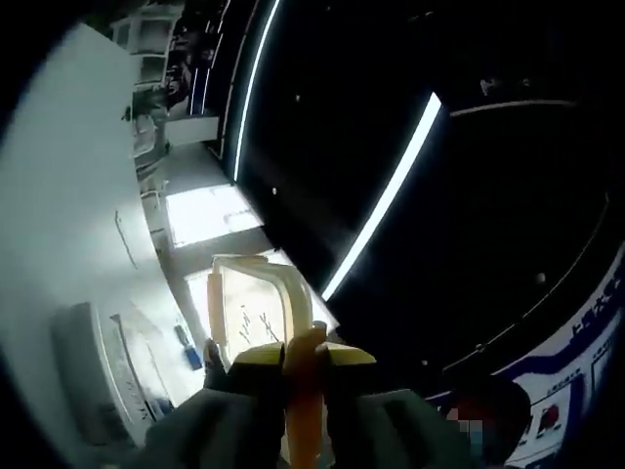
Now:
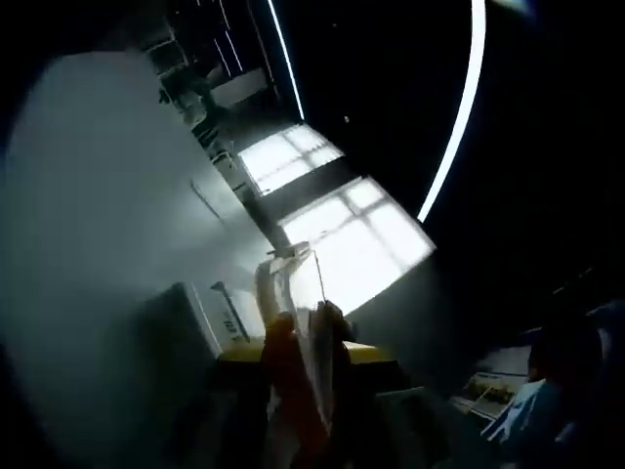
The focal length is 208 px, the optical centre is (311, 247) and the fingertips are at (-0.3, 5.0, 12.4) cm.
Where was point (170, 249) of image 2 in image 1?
[82, 269]
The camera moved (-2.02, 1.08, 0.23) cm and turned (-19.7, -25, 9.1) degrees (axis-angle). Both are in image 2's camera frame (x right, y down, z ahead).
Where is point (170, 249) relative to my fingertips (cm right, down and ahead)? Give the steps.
In image 1: (82, 269)
Lens distortion: too large to triangulate
Estimated depth ≈ 26.7 cm
Right of the camera ≈ -21.8 cm
Down from the camera ≈ 0.3 cm
Offset = (right, down, depth) - fingertips = (-21.8, 0.3, 26.7) - (-0.3, 5.0, 12.4) = (-21.5, -4.7, 14.3) cm
Between the fingers? no
